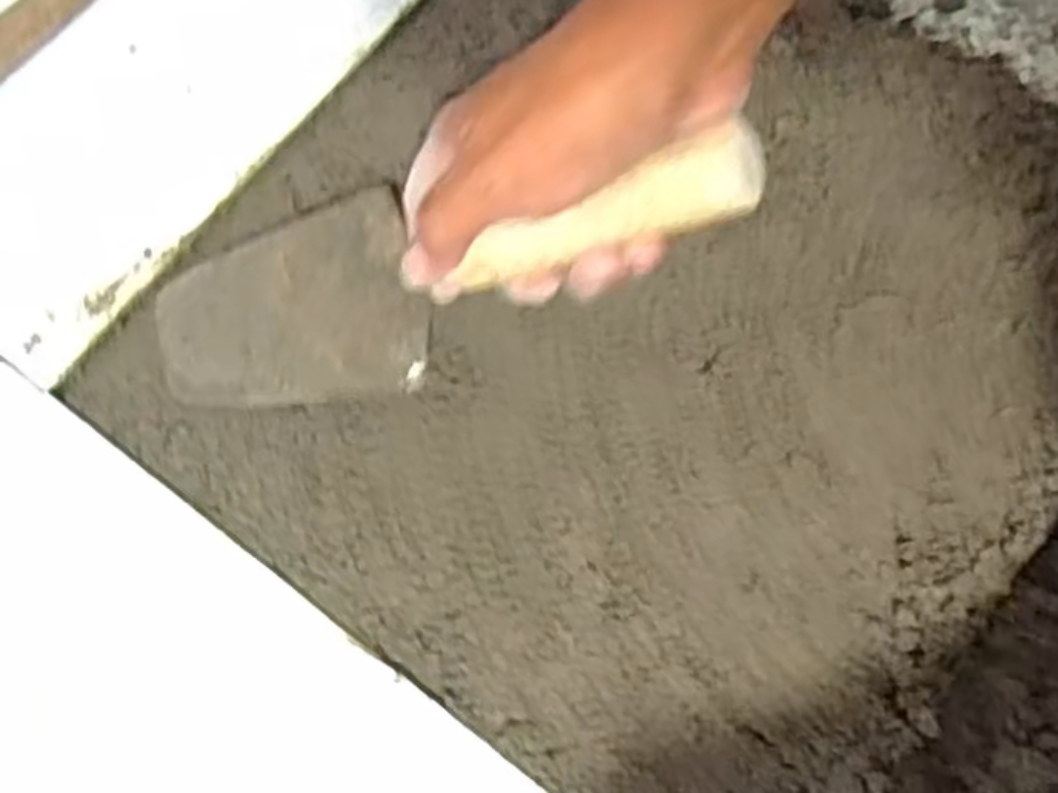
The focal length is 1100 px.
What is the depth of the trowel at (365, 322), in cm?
46.1
